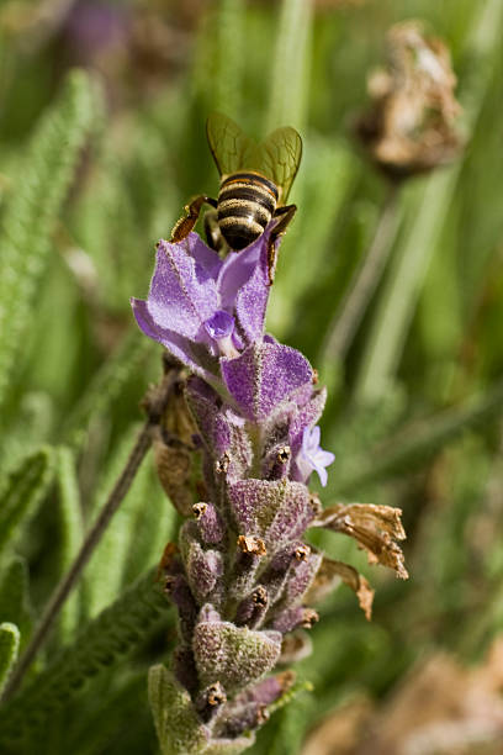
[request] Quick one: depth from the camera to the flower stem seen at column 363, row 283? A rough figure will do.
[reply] 17 cm
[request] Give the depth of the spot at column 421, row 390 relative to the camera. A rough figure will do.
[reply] 23 cm
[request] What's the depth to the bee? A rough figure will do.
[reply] 11 cm
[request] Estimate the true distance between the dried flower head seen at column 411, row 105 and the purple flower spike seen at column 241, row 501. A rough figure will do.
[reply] 8 cm
